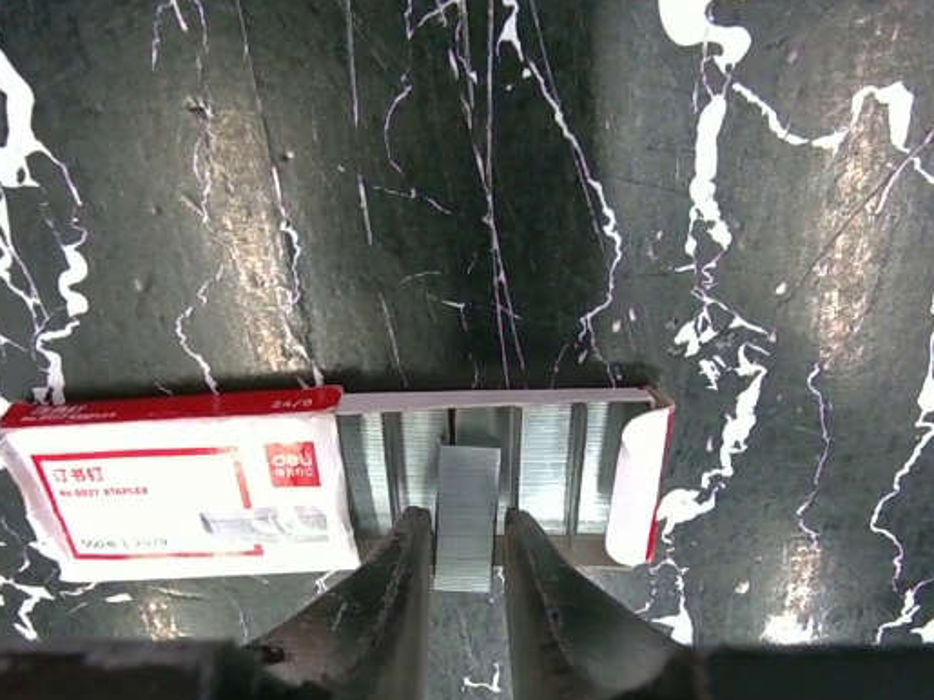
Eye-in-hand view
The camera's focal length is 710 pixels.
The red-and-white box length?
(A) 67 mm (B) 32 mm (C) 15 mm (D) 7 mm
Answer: (A)
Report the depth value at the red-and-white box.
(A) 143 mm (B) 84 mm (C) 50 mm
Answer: (A)
